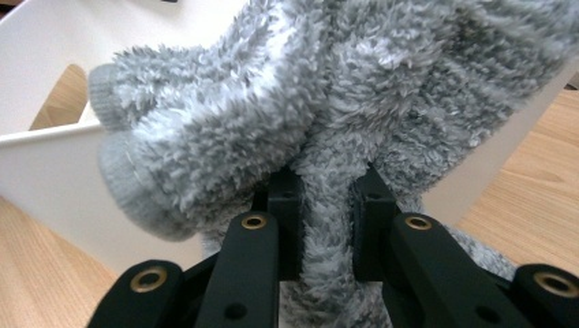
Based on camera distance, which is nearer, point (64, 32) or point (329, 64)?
point (329, 64)

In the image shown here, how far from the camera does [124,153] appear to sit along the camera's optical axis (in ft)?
0.254

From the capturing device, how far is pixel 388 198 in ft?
0.248

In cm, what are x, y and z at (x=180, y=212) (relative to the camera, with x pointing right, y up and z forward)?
(-2.9, -1.3, 8.0)

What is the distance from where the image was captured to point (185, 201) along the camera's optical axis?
0.079 m

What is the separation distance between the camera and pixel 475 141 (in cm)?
8.6

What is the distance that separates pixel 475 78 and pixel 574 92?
34.9 centimetres

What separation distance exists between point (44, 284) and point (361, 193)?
24.4 cm

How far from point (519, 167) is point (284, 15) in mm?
269

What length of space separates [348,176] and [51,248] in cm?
25.3

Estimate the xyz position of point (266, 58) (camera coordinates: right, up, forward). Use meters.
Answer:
(-0.005, 0.026, 0.074)

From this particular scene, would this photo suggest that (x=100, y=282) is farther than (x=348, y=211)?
Yes

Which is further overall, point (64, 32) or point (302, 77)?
point (64, 32)

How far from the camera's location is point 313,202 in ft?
0.277

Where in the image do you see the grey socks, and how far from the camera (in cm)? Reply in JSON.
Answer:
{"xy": [328, 116], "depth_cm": 8.2}

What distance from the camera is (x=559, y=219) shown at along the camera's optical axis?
0.217 meters

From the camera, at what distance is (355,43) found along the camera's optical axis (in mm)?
75

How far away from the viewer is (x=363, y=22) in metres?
0.074
